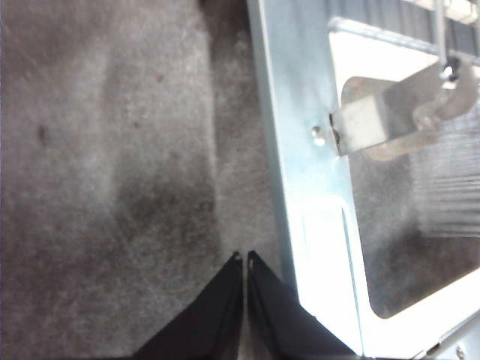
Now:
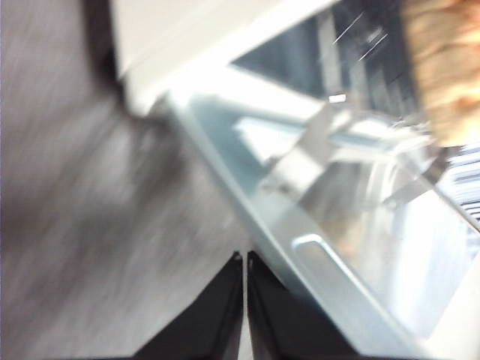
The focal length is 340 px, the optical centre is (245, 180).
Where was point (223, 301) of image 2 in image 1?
on the gripper
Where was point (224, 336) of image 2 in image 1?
on the gripper
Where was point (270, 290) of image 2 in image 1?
on the gripper
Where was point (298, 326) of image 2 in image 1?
on the gripper
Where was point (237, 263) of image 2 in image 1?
on the gripper
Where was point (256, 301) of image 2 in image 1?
on the gripper
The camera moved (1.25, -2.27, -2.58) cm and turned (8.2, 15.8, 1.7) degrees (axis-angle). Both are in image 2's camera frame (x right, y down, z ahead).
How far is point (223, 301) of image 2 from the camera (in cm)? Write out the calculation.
Same point in image 1: it moves with the camera, so can't triangulate
Estimated depth ~ 8.4 cm
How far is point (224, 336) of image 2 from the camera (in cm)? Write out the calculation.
Same point in image 1: it moves with the camera, so can't triangulate
Estimated depth ~ 7.5 cm
